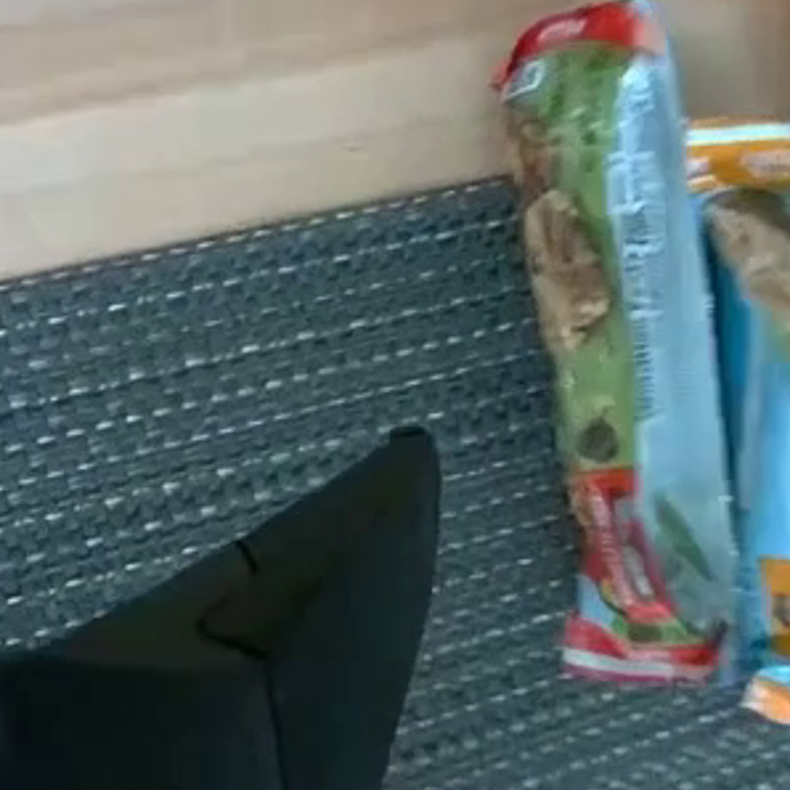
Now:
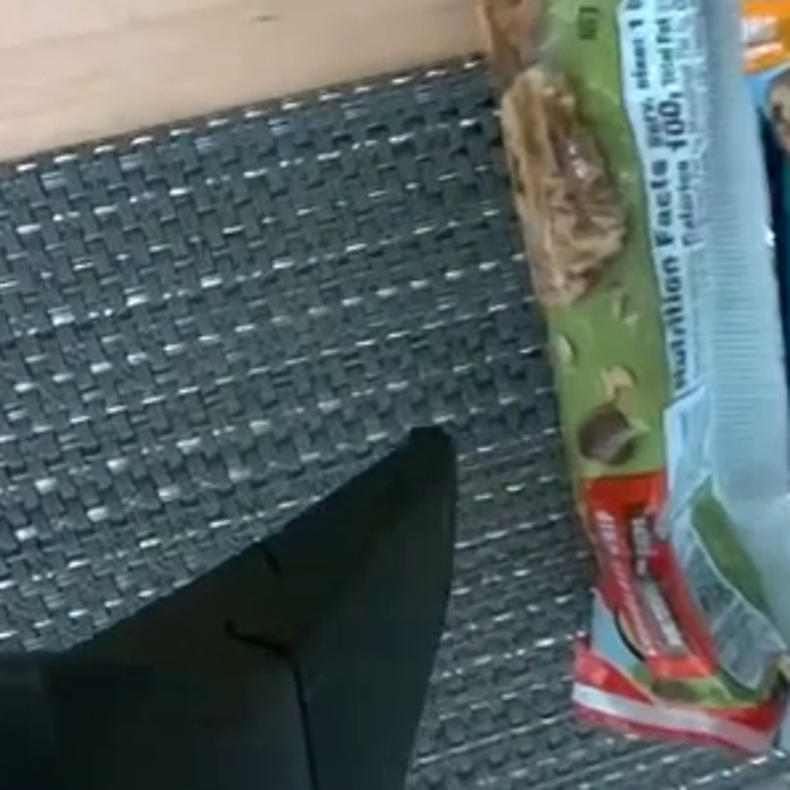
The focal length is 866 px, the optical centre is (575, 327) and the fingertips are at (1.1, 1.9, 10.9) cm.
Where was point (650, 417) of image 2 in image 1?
[628, 428]
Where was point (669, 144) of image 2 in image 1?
[638, 242]
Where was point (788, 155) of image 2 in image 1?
[720, 250]
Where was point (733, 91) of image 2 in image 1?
[681, 206]
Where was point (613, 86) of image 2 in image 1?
[602, 202]
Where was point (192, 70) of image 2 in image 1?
[300, 184]
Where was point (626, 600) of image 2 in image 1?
[609, 563]
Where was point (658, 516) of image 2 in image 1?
[633, 501]
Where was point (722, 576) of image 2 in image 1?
[677, 553]
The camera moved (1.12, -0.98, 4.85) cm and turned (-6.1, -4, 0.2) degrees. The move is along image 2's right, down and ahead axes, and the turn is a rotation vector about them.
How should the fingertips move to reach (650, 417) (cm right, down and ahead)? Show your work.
Same point in image 1: (628, 428)
Lens distortion: small
Corrected for the turn = (628, 428) rotated by (6.1, 4, -0.2) degrees = (689, 335)
Disparity in y = 335 − 417 = -82 px
Pixels from centre = 335 − 327 = 8 px
Depth = (focal length × move down − pixels from centre × move ahead) / disparity = (866 × (-0.98) − 8 × 4.85) / (-82) = (-848.68 − 38.8) / (-82) = -887.48 / (-82) = 10.8 cm
Right of the camera = (x − centre x) × depth / focal length = (650 − 575) × 10.8 / 866 = 0.9 cm
Down from the camera = (y − centre y) × depth / focal length = (417 − 327) × 10.8 / 866 = 1.1 cm
Offset = (right, down, depth) − fingertips = (0.9, 1.1, 10.8) − (1.1, 1.9, 10.9) = (-0.2, -0.8, -0.1) cm
Is that point where the fingertips would close? yes
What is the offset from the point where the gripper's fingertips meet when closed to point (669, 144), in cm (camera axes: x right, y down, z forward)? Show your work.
Same point in image 1: (638, 242)
Lens distortion: small
Corrected for the turn = (638, 242) rotated by (6.1, 4, -0.2) degrees = (700, 146)
Disparity in x = 700 − 669 = 31 px
Pixels from centre = 700 − 575 = 125 px
Depth = (focal length × move right − pixels from centre × move ahead) / disparity = (866 × 1.12 − 125 × 4.85) / 31 = (969.92 − 606.25) / 31 = 363.67 / 31 = 11.7 cm
Right of the camera = (x − centre x) × depth / focal length = (669 − 575) × 11.7 / 866 = 1.3 cm
Down from the camera = (y − centre y) × depth / focal length = (144 − 327) × 11.7 / 866 = -2.5 cm
Offset = (right, down, depth) − fingertips = (1.3, -2.5, 11.7) − (1.1, 1.9, 10.9) = (0.2, -4.4, 0.8) cm
Is that point where the fingertips would close? no
